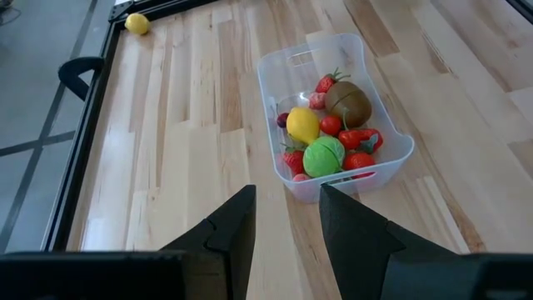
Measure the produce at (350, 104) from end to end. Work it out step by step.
Real span ≈ 6.2 cm
Edge pixels: (329, 89), (368, 117)
Span in pixels = sqrt((368 - 329)^2 + (117 - 89)^2) = 48 px
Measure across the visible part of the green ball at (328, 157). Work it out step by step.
Real span ≈ 4.4 cm
Edge pixels: (304, 157), (343, 157)
Span in pixels = 343 - 304 = 39 px
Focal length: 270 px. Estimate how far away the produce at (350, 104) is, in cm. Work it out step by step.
Distance from the camera = focal length * real span / span in pixels = 270 * 6.2 / 48 = 34.9 cm
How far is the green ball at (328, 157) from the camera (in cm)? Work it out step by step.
Distance from the camera = focal length * real span / span in pixels = 270 * 4.4 / 39 = 30.5 cm
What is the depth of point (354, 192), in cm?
32.2
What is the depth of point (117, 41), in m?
0.604
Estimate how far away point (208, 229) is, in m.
0.068
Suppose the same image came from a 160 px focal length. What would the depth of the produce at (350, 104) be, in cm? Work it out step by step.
Distance from the camera = focal length * real span / span in pixels = 160 * 6.2 / 48 = 20.7 cm
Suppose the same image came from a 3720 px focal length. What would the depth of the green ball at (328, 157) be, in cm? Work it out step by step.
Distance from the camera = focal length * real span / span in pixels = 3720 * 4.4 / 39 = 419.7 cm
